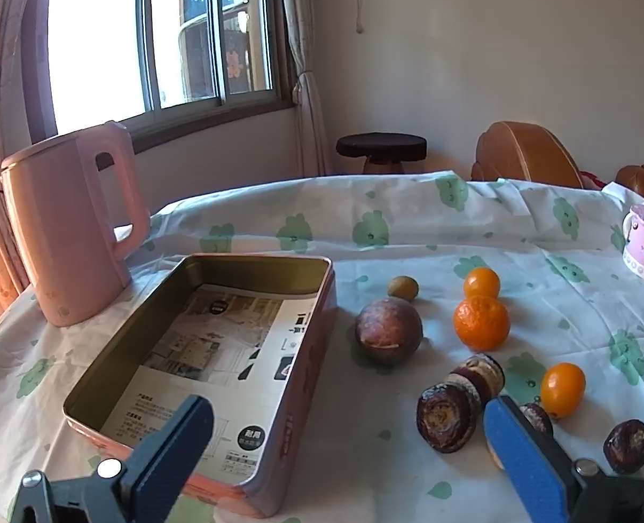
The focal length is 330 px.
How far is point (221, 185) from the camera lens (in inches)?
64.14

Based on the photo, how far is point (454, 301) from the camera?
0.28 meters

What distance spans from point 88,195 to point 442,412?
0.40 m

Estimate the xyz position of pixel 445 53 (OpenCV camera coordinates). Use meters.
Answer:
(0.846, -1.573, 1.923)

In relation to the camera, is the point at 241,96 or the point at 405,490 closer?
the point at 405,490

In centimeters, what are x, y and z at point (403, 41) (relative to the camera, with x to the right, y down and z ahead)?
(55.2, -166.8, 197.6)

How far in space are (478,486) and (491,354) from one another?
11.2 centimetres

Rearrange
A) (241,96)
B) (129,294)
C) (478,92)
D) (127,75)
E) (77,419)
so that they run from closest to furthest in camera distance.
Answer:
(77,419) → (129,294) → (127,75) → (241,96) → (478,92)

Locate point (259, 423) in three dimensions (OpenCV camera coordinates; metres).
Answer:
(-0.042, 0.103, 0.190)

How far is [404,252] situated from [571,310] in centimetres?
19.4

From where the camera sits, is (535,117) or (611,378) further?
(535,117)

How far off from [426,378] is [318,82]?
256.8 centimetres

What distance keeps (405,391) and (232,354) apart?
137 mm

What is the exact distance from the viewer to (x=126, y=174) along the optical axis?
1.034 ft

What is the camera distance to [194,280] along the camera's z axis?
0.32 metres

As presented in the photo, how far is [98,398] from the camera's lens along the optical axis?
18.7 cm

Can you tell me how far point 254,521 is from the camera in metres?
0.13

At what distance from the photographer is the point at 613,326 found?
218 millimetres

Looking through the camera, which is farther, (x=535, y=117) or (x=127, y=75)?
(x=535, y=117)

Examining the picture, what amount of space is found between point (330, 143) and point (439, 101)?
90.9 centimetres

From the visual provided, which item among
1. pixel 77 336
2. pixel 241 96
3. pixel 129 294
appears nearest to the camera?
pixel 77 336

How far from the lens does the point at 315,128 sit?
2218 millimetres

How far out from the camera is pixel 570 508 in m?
0.04
